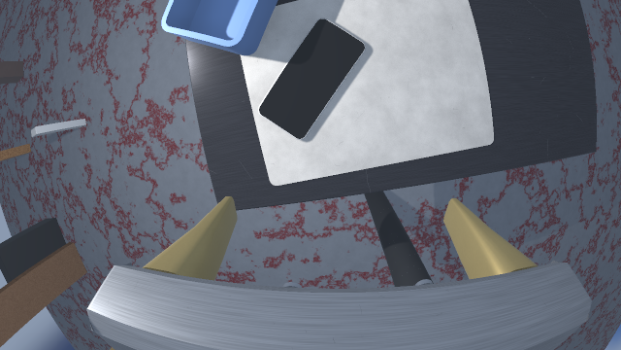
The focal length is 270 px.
Input: Does the phone at 311,78 sit beyond the 0.7 m mark from the camera? Answer yes or no.
Output: no
Input: Does the spot at 349,260 sit beyond the 2 m mark from the camera? Answer yes or no.
Output: no
Input: Does the spot at 365,270 sit beyond the 0.63 m mark from the camera? Answer yes or no.
Output: yes
Input: Does the spot at 478,137 sit beyond the 0.6 m mark from the camera? Answer yes or no.
Output: no
Input: Does the spot at 112,34 sit beyond the 0.5 m mark from the camera? Answer yes or no.
Output: yes
Input: Does the spot at 378,98 sit beyond the 0.17 m mark from the camera? Answer yes or no.
Output: yes
Input: Tell me how much more distant the spot at 95,231 is than the spot at 146,149. Answer in metres.
Output: 0.22 m
